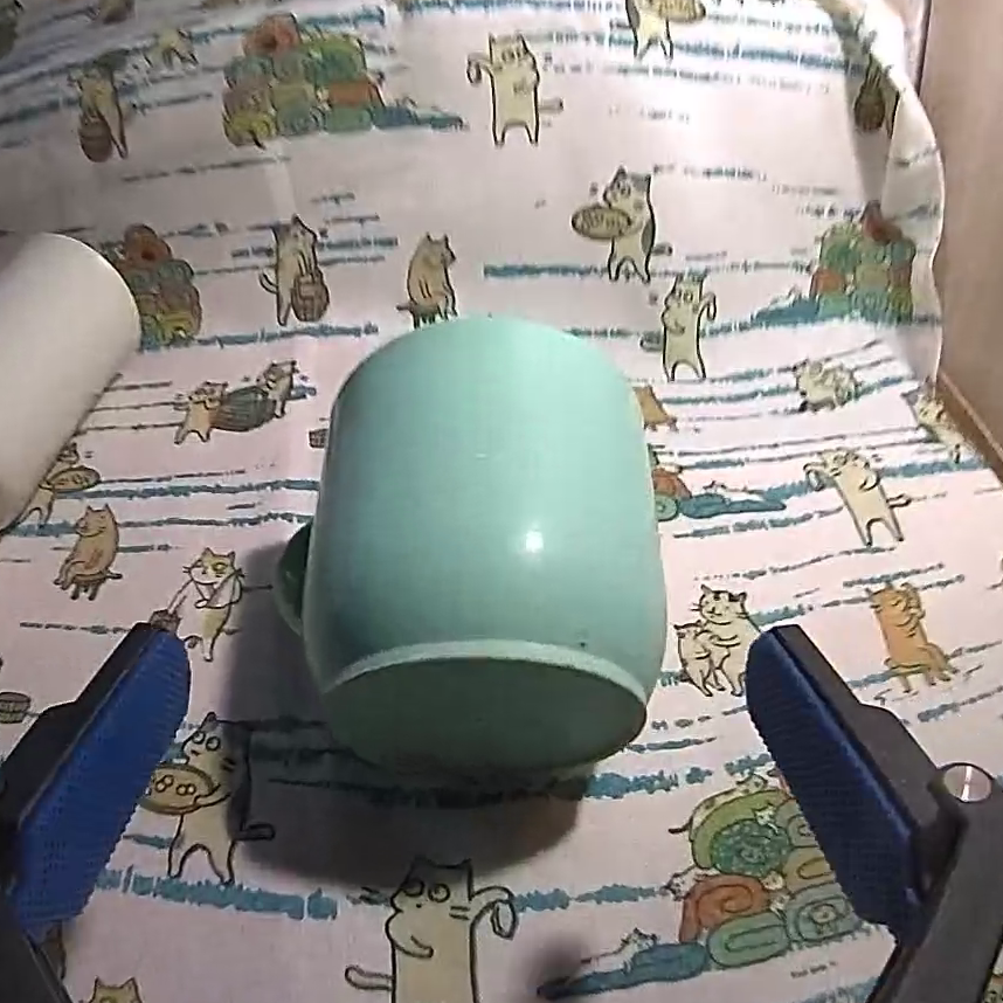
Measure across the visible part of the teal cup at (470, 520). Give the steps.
Actual size ~ 11.2 cm
Opposite edges: (470, 318), (470, 772)
Size in pixels = 772 - 318 = 454 px
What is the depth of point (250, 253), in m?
0.334
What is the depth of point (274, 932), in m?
0.140
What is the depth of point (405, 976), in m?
0.133
